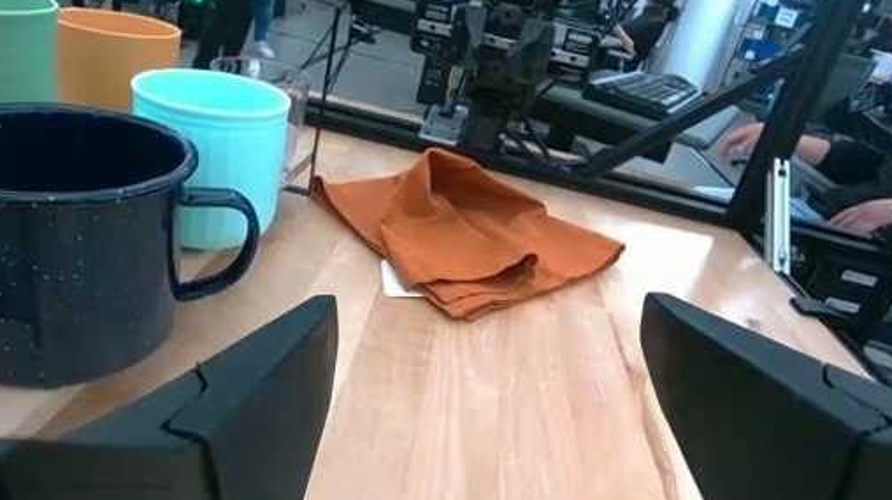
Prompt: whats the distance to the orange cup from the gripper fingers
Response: 13.7 inches

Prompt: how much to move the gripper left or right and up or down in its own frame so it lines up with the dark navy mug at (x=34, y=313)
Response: left by 6.3 inches, down by 1.8 inches

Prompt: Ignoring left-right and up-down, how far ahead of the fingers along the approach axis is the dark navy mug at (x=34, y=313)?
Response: 3.4 inches

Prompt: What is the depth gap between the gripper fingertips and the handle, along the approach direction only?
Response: 5.9 inches

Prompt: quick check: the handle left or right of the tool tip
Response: left

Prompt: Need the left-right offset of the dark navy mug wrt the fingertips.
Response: left by 6.3 inches

